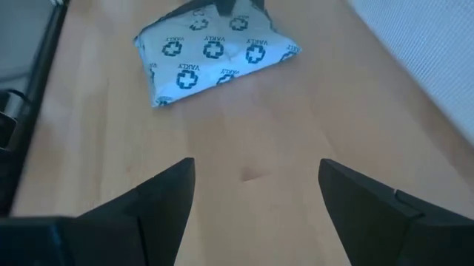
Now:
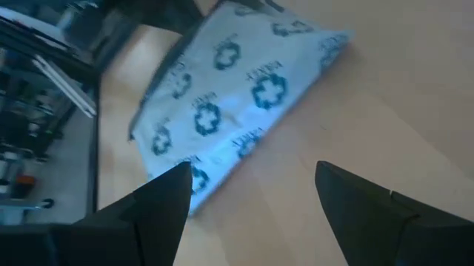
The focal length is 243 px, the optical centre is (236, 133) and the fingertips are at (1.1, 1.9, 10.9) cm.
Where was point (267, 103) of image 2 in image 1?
[250, 59]
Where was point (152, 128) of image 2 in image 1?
[167, 39]
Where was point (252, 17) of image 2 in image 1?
[261, 14]
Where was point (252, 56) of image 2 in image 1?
[253, 32]
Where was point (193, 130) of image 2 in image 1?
[201, 52]
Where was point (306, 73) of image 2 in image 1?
[275, 56]
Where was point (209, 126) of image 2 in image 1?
[213, 54]
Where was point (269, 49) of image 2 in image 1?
[264, 34]
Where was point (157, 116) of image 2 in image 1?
[172, 33]
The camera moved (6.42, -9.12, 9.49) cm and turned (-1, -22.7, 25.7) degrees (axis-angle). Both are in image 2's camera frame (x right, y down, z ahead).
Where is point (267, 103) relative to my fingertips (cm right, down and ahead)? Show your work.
Same point in image 1: (250, 59)
Lens distortion: small
Corrected for the turn = (250, 59) rotated by (1, 22.7, -25.7) degrees = (312, 27)
Shift in y = 27 − 103 = -76 px
Pixels from centre = 27 − 133 = -106 px
Depth = (focal length × move down − pixels from centre × move ahead) ÷ shift = (243 × (-9.12) − (-106) × 9.49) ÷ (-76) = (-2216.16 − (-1005.94)) ÷ (-76) = -1210.22 ÷ (-76) = 15.9 cm
Right of the camera = (x − centre x) × depth ÷ focal length = (267 − 236) × 15.9 ÷ 243 = 2.0 cm
Down from the camera = (y − centre y) × depth ÷ focal length = (103 − 133) × 15.9 ÷ 243 = -2.0 cm
From the fingertips = (right, down, depth) − fingertips = (2.0, -2.0, 15.9) − (1.1, 1.9, 10.9) = (0.9, -3.9, 5.0) cm
Is that point where the fingertips would close? no
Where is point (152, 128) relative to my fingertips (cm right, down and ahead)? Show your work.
Same point in image 1: (167, 39)
Lens distortion: small
Corrected for the turn = (167, 39) rotated by (1, 22.7, -25.7) degrees = (229, 57)
Shift in x = 229 − 152 = 77 px
Pixels from centre = 229 − 236 = -7 px
Depth = (focal length × move right − pixels from centre × move ahead) ÷ shift = (243 × 6.42 − (-7) × 9.49) ÷ 77 = (1560.06 − (-66.43)) ÷ 77 = 1626.49 ÷ 77 = 21.1 cm
Right of the camera = (x − centre x) × depth ÷ focal length = (152 − 236) × 21.1 ÷ 243 = -7.3 cm
Down from the camera = (y − centre y) × depth ÷ focal length = (128 − 133) × 21.1 ÷ 243 = -0.4 cm
From the fingertips = (right, down, depth) − fingertips = (-7.3, -0.4, 21.1) − (1.1, 1.9, 10.9) = (-8.4, -2.3, 10.2) cm
Is that point where the fingertips would close? no
